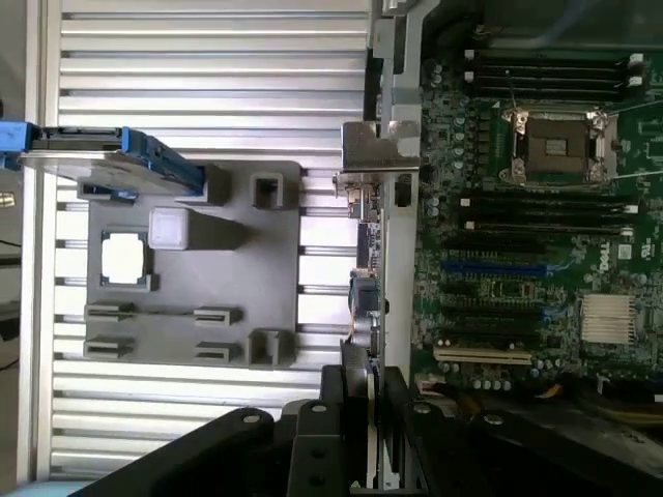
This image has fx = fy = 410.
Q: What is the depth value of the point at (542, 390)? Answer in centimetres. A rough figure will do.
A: 36 cm.
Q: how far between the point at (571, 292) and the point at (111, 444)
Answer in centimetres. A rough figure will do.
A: 48 cm.
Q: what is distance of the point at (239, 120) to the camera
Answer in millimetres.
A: 416 mm.
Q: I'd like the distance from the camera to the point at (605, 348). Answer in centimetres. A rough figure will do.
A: 37 cm.
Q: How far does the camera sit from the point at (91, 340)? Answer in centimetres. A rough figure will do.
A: 40 cm.
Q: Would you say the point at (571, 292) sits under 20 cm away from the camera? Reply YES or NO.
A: NO.
